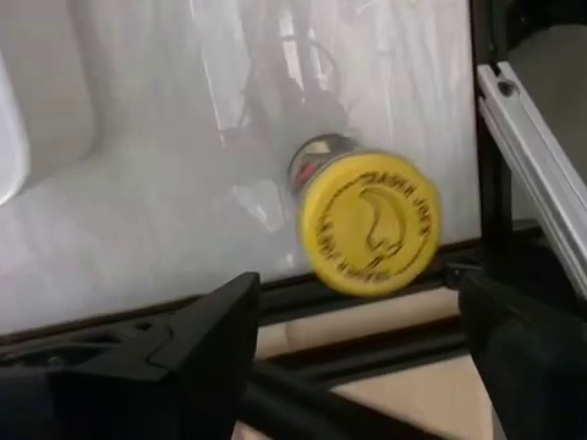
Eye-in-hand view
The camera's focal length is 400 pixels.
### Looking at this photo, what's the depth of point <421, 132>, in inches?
9.6 inches or so.

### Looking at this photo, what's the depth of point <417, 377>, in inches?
11.0 inches or so.

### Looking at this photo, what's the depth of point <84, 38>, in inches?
8.5 inches or so.

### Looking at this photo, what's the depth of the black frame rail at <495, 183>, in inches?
10.0 inches or so.

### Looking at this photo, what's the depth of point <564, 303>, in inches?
7.0 inches or so.

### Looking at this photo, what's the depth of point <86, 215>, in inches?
9.5 inches or so.

